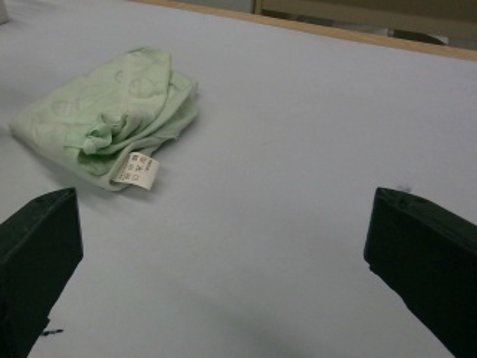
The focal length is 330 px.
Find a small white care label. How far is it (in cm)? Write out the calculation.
Location: (139, 167)
Edges: (132, 184), (142, 154)
Span in the image = sqrt((142 - 132)^2 + (184 - 154)^2) = 32 px
Physical span ≈ 1.9 cm
Depth = focal length * physical span / span in the image = 330 * 1.9 / 32 = 19.6 cm
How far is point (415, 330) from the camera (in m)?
0.129
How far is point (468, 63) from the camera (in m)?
0.300
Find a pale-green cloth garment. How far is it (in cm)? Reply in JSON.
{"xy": [72, 126], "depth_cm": 21.1}
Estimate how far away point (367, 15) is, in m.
1.222
